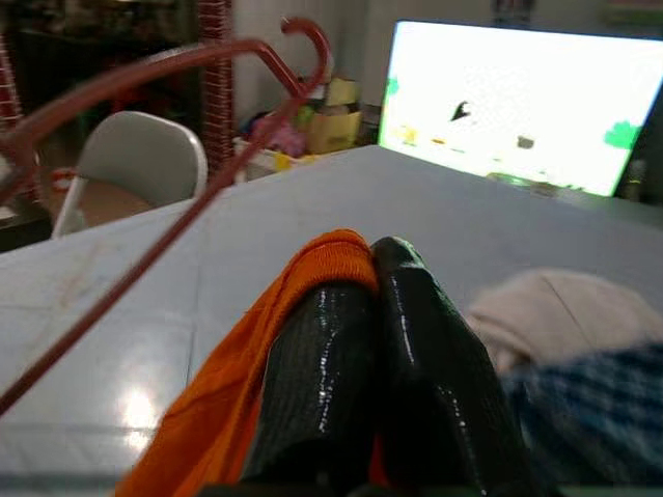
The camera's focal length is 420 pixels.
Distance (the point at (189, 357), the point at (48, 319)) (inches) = 5
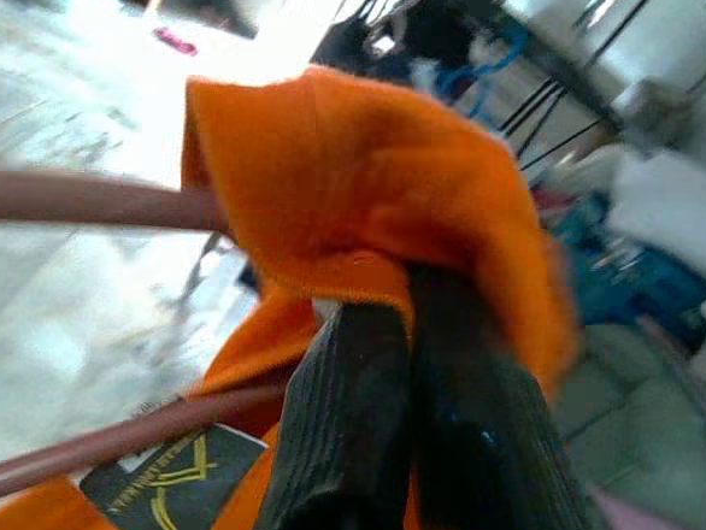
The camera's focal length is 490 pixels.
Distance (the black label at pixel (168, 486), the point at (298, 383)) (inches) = 2
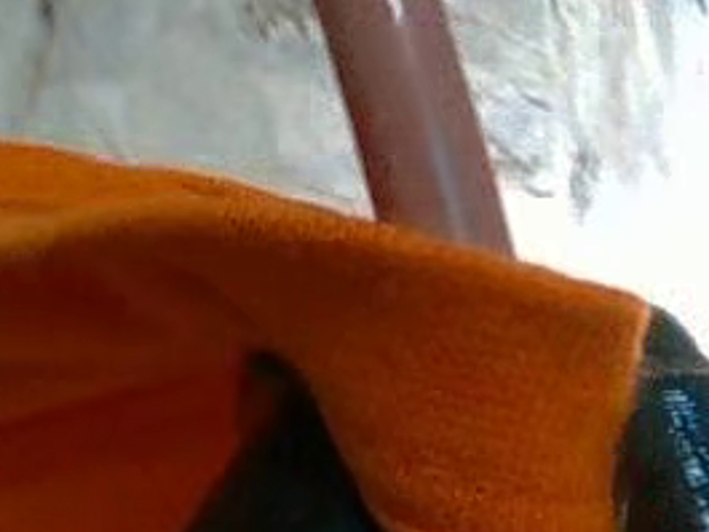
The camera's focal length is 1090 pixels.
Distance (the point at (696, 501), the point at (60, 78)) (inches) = 39
